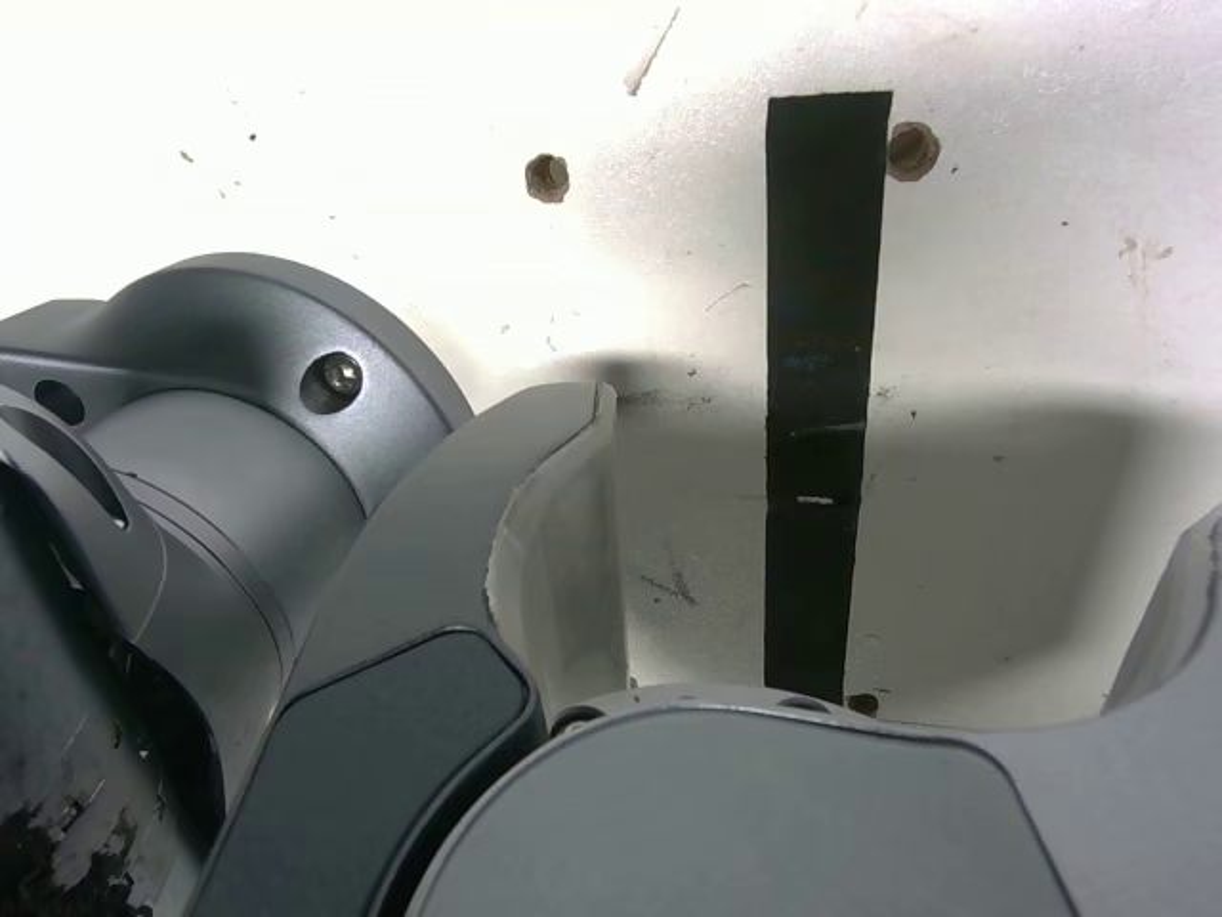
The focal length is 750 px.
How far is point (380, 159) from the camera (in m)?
0.145
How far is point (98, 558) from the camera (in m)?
0.103
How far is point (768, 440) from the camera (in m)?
0.159
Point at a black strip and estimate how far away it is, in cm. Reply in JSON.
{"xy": [825, 138], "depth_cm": 12.6}
